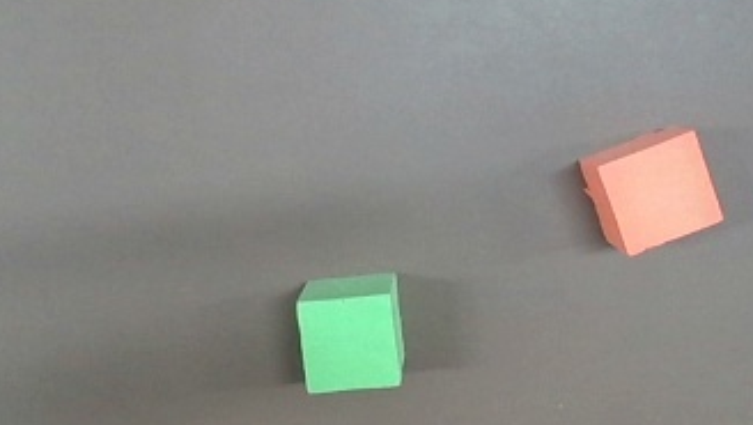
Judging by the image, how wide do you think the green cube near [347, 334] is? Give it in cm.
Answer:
6.4
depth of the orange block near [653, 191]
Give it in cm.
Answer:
53.1
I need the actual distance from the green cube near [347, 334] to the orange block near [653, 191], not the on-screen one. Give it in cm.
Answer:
20.4
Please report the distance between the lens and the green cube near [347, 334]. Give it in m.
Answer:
0.550
